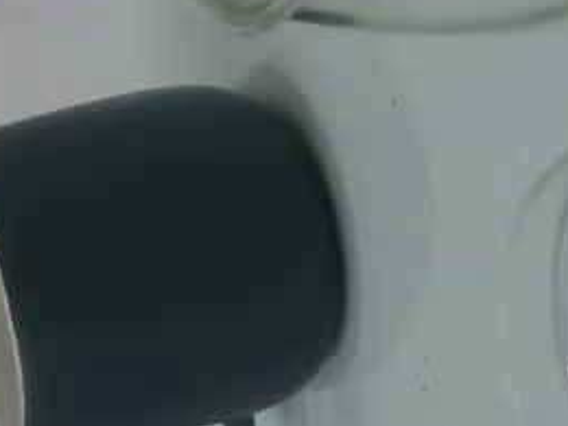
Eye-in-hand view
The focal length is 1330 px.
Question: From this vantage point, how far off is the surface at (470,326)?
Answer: Around 0.302m

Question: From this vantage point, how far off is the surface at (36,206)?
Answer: Around 0.326m

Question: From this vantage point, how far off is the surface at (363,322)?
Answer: Around 0.354m

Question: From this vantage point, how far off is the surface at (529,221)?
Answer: Around 0.273m

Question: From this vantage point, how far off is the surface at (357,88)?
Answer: Around 0.334m

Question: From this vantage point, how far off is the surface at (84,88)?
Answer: Around 0.557m

